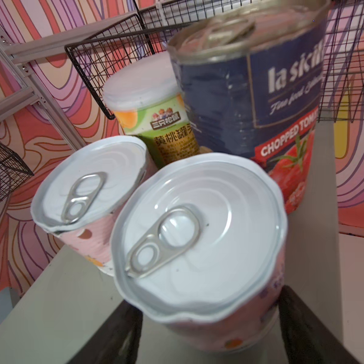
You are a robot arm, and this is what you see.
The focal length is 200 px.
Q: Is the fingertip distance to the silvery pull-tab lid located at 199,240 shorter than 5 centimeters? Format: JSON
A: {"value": true}
